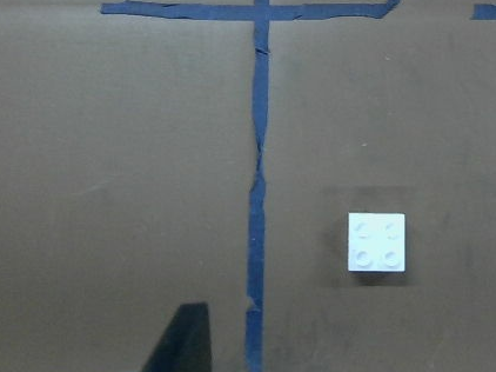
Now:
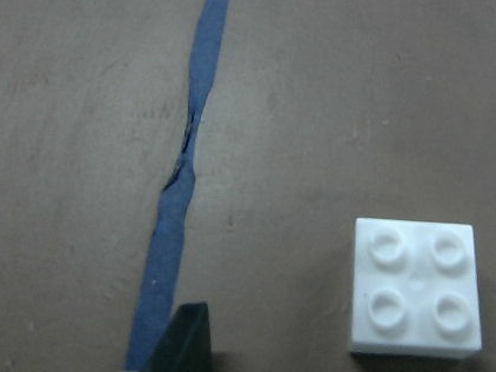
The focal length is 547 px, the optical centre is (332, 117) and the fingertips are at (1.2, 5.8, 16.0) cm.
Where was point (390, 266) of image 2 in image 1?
[365, 237]
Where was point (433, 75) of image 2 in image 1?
[392, 111]
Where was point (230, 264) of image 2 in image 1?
[289, 228]
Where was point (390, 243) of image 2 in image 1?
[364, 226]
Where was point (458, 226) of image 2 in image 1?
[398, 214]
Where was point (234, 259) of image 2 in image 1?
[291, 226]
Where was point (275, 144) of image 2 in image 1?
[306, 161]
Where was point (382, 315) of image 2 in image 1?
[361, 260]
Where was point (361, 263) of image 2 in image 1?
[351, 235]
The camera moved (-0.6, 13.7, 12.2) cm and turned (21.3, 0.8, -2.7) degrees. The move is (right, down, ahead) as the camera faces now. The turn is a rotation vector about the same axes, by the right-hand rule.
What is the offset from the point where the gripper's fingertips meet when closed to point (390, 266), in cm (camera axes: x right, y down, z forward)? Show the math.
In image 1: (365, 237)
Lens distortion: small
Without the rotation = (365, 237) rotated by (-21.3, -0.8, 2.7) degrees = (350, 483)
Disparity in y = 483 - 266 = 217 px
Pixels from centre = 483 - 117 = 366 px
Depth = (focal length * move down - pixels from centre * move ahead) / disparity = (547 * 13.7 - 366 * 12.2) / 217 = (7493.9 - 4465.2) / 217 = 3028.7 / 217 = 14.0 cm
Right of the camera = (x - centre x) * depth / focal length = (390 - 332) * 14.0 / 547 = 1.5 cm
Down from the camera = (y - centre y) * depth / focal length = (266 - 117) * 14.0 / 547 = 3.8 cm
Offset = (right, down, depth) - fingertips = (1.5, 3.8, 14.0) - (1.2, 5.8, 16.0) = (0.3, -2.0, -2.0) cm
If I closed now, would that point be between the fingertips? no
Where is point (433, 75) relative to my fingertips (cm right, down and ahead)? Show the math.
In image 1: (392, 111)
Lens distortion: small
Without the rotation = (392, 111) rotated by (-21.3, -0.8, 2.7) degrees = (383, 326)
Disparity in y = 326 - 75 = 251 px
Pixels from centre = 326 - 117 = 209 px
Depth = (focal length * move down - pixels from centre * move ahead) / disparity = (547 * 13.7 - 209 * 12.2) / 251 = (7493.9 - 2549.8) / 251 = 4944.1 / 251 = 19.7 cm
Right of the camera = (x - centre x) * depth / focal length = (433 - 332) * 19.7 / 547 = 3.6 cm
Down from the camera = (y - centre y) * depth / focal length = (75 - 117) * 19.7 / 547 = -1.5 cm
Offset = (right, down, depth) - fingertips = (3.6, -1.5, 19.7) - (1.2, 5.8, 16.0) = (2.4, -7.3, 3.7) cm
If I closed now, would that point be between the fingertips? no
